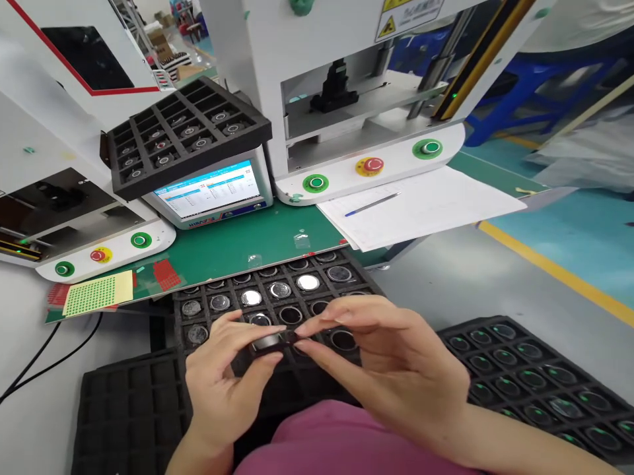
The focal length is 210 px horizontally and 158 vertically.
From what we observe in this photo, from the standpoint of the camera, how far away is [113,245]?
40.2 centimetres

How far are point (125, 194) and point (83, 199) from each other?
27.4 cm

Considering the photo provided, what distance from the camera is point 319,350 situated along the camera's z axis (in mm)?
167

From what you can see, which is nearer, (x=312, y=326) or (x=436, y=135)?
(x=312, y=326)

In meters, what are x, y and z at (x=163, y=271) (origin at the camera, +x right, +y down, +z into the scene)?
(-0.371, 0.119, 0.442)

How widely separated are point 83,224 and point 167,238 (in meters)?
0.285

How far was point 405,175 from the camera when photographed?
628 mm

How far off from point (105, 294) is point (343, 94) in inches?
33.55

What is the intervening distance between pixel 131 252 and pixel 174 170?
0.336m

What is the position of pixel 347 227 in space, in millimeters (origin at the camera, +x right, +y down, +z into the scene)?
(58, -30, 556)

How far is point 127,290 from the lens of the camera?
1.317 feet

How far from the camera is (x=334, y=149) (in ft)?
1.910

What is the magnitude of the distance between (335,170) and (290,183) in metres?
0.109

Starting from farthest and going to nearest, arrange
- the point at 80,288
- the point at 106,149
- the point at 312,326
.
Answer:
the point at 80,288
the point at 106,149
the point at 312,326

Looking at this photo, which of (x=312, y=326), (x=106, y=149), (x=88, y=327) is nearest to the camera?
(x=312, y=326)

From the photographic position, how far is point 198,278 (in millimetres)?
446

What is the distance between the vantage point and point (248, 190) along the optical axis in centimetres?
48.1

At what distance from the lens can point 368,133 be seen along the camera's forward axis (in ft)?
2.032

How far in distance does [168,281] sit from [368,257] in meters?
0.840

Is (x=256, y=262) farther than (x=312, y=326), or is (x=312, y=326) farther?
(x=256, y=262)

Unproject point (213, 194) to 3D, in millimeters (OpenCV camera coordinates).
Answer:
(-222, -135, 439)

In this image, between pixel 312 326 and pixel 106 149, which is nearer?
pixel 312 326

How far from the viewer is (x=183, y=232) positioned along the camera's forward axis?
0.523 meters
